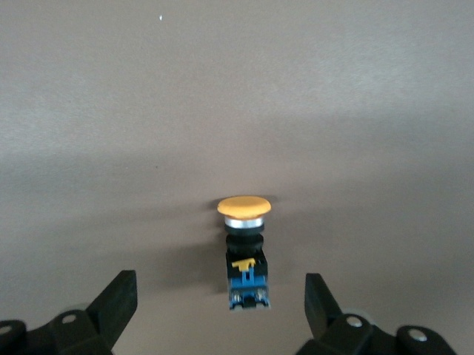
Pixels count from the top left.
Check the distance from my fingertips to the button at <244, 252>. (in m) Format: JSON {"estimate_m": 0.039}
